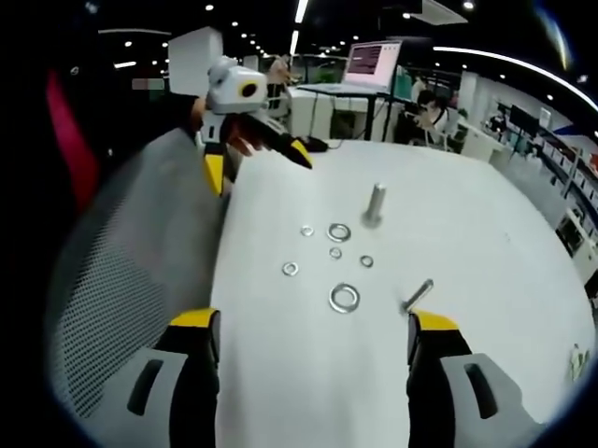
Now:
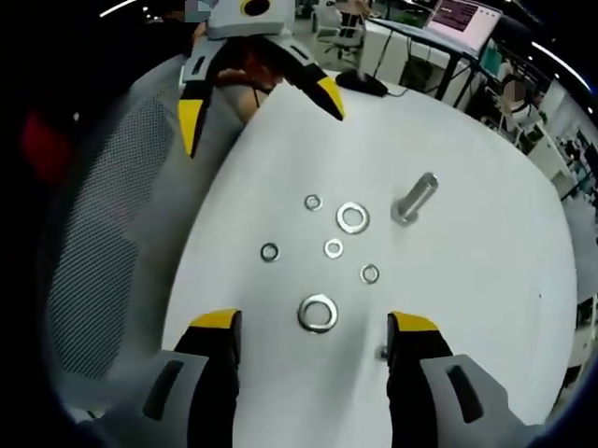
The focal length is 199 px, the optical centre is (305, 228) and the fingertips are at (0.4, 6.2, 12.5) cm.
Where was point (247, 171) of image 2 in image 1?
[247, 221]
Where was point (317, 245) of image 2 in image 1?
[321, 255]
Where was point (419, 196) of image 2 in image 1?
[376, 202]
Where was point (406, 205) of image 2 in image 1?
[371, 212]
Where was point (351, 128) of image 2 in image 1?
[314, 176]
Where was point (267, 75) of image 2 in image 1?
[244, 146]
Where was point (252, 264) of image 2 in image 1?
[278, 280]
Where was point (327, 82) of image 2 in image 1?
[297, 144]
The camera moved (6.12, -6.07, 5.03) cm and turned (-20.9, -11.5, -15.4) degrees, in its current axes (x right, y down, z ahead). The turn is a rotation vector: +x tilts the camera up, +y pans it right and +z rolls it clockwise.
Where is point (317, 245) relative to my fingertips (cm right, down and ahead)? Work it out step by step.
In image 1: (321, 255)
Lens distortion: small
Corrected for the turn = (321, 255) rotated by (20.9, 11.5, 15.4) degrees = (365, 191)
Parallax in y = 191 - 245 = -54 px
Pixels from centre = 191 - 228 = -37 px
Depth = (focal length * move down - pixels from centre * move ahead) / parallax = (199 * (-6.07) - (-37) * 5.03) / (-54) = (-1207.93 - (-186.11)) / (-54) = -1021.82 / (-54) = 18.9 cm
Right of the camera = (x - centre x) * depth / focal length = (317 - 305) * 18.9 / 199 = 1.1 cm
Down from the camera = (y - centre y) * depth / focal length = (245 - 228) * 18.9 / 199 = 1.6 cm
From the fingertips = (right, down, depth) - fingertips = (1.1, 1.6, 18.9) - (0.4, 6.2, 12.5) = (0.7, -4.6, 6.4) cm
Would closing now pinch that exact spot? no
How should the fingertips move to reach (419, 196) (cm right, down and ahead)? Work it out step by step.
In image 1: (376, 202)
Lens distortion: noticeable, but triangulation still works here
Corrected for the turn = (376, 202) rotated by (20.9, 11.5, 15.4) degrees = (453, 146)
Parallax in y = 146 - 196 = -50 px
Pixels from centre = 146 - 228 = -82 px
Depth = (focal length * move down - pixels from centre * move ahead) / parallax = (199 * (-6.07) - (-82) * 5.03) / (-50) = (-1207.93 - (-412.46)) / (-50) = -795.47 / (-50) = 15.9 cm
Right of the camera ~ 10.3 cm
Down from the camera ~ -3.0 cm
From the fingertips = (right, down, depth) - fingertips = (10.3, -3.0, 15.9) - (0.4, 6.2, 12.5) = (9.9, -9.2, 3.4) cm
Would closing now pinch that exact spot? no
